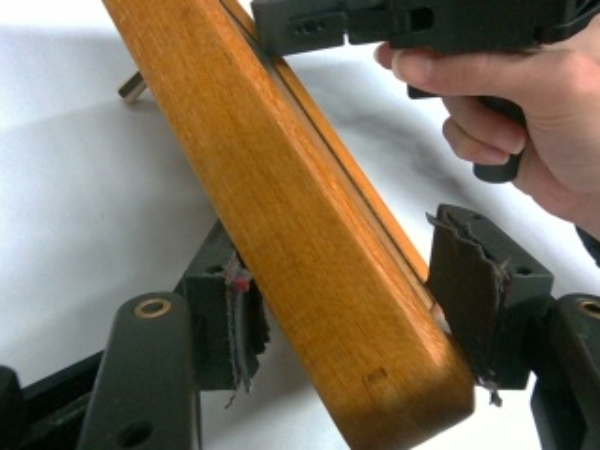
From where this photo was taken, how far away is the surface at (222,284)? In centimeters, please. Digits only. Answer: 7.5
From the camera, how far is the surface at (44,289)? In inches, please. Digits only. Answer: 4.9
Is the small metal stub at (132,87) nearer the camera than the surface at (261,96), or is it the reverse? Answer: surface at (261,96)
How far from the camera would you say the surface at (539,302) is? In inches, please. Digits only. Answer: 2.8
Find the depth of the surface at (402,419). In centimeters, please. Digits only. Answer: 7.4
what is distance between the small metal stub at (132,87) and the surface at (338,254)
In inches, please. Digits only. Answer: 5.5
